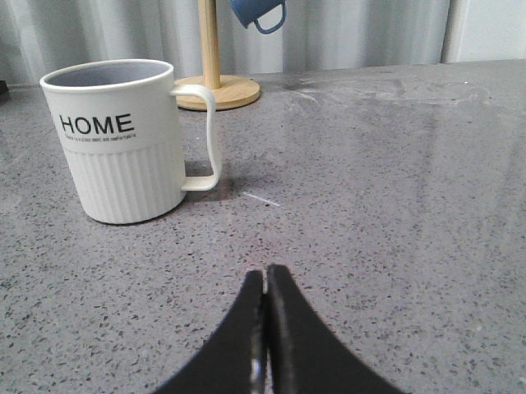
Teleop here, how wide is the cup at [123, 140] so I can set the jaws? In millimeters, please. 100 millimeters
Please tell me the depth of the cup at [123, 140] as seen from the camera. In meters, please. 0.244 meters
